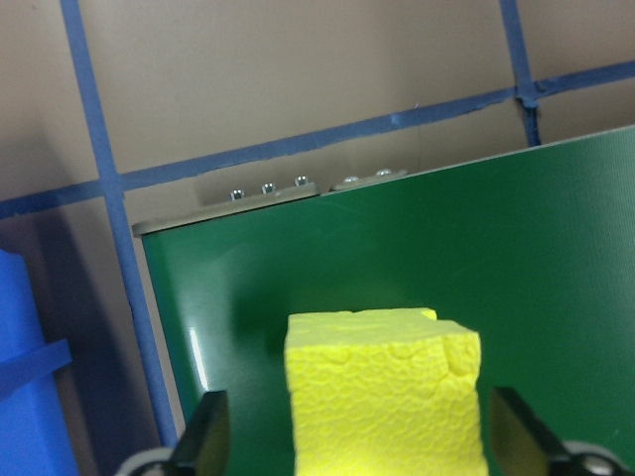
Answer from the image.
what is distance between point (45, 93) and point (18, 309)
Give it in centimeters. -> 12.3 centimeters.
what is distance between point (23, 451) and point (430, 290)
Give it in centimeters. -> 20.2 centimeters.
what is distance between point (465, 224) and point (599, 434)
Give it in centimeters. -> 10.9 centimeters.
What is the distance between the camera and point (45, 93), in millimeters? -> 262 millimeters.
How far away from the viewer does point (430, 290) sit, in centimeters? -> 19.8 centimeters.
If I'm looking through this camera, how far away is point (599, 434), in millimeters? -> 200 millimeters.
